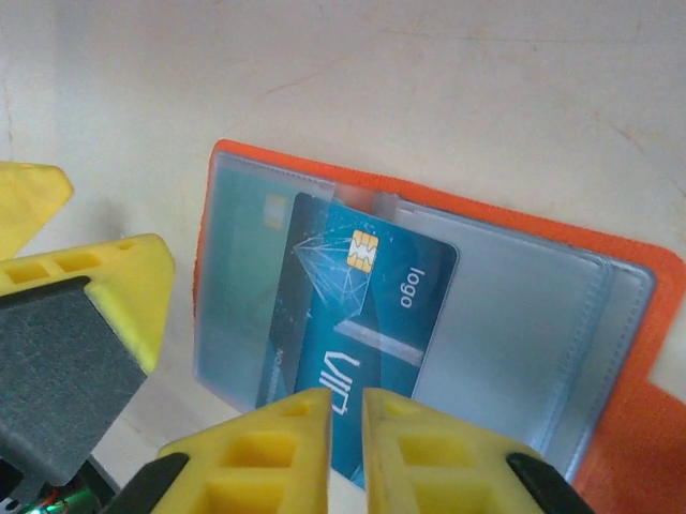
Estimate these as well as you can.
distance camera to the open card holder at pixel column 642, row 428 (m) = 0.10
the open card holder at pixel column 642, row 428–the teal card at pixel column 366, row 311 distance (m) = 0.08
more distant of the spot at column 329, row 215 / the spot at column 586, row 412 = spot at column 329, row 215
